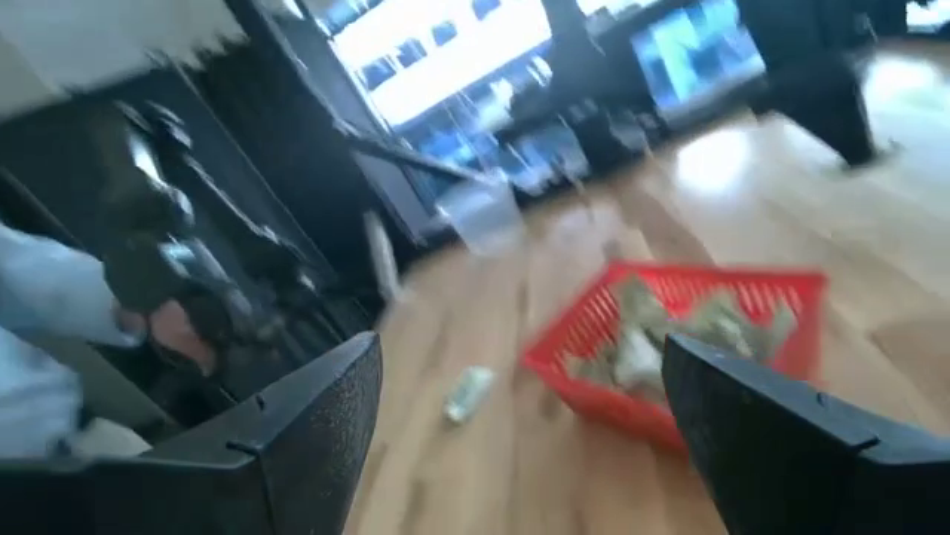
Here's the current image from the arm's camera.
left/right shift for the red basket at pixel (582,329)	right by 62 millimeters
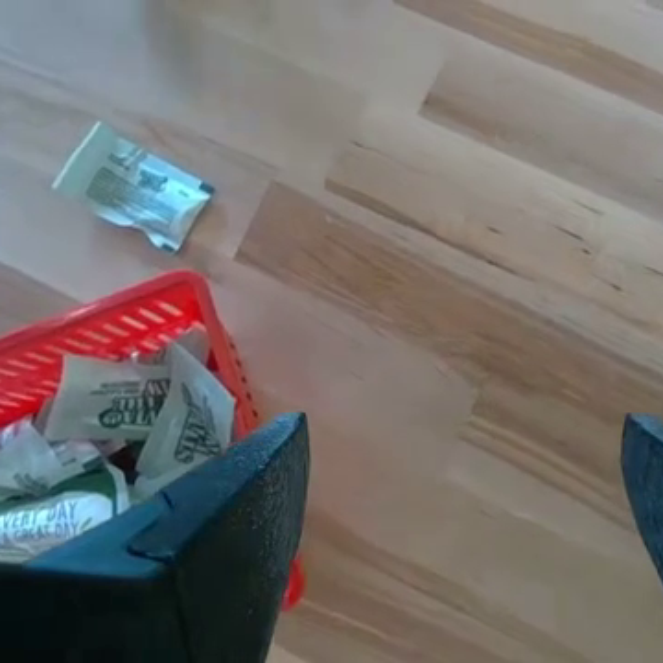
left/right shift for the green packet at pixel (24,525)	left by 142 millimeters
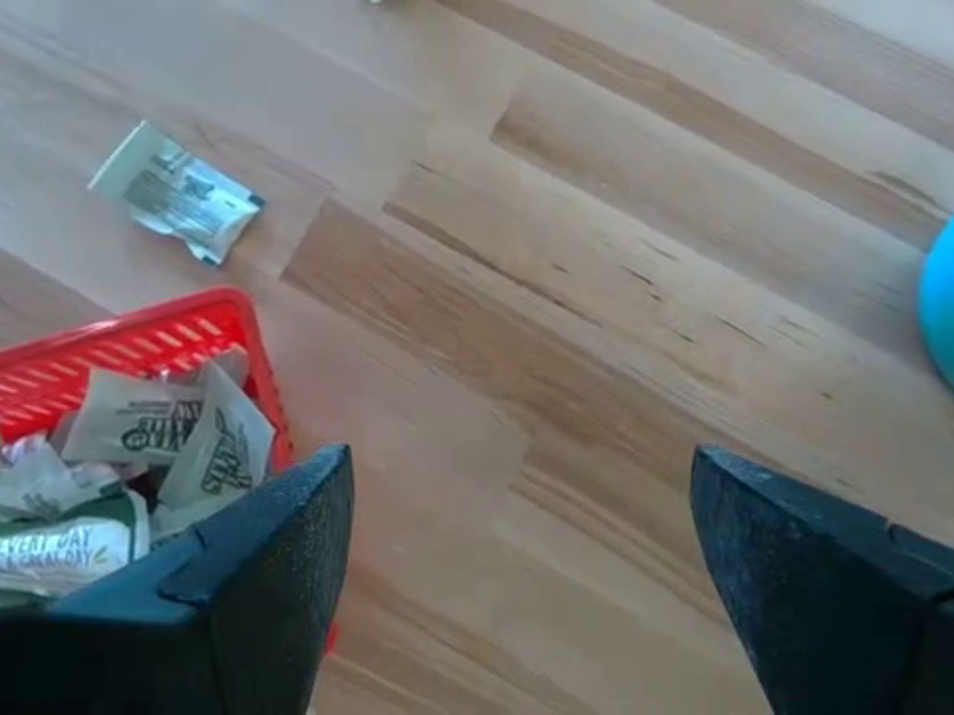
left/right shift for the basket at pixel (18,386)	left by 160 millimeters
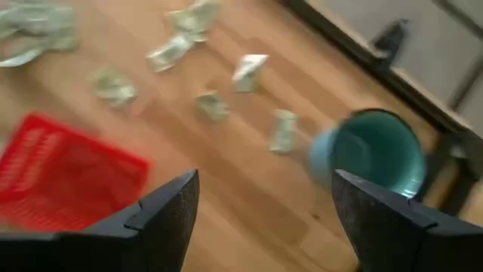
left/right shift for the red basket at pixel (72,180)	left by 237 millimeters
